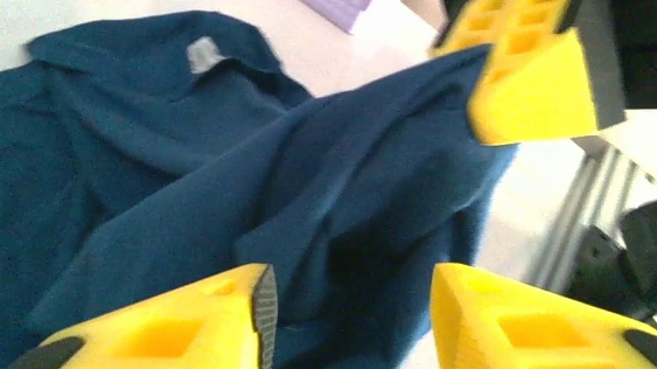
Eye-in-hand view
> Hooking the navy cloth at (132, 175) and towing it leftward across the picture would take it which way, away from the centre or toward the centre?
away from the centre
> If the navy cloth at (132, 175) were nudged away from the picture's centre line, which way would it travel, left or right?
left
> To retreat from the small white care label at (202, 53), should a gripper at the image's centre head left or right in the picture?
right
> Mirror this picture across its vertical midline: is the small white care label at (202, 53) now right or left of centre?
right
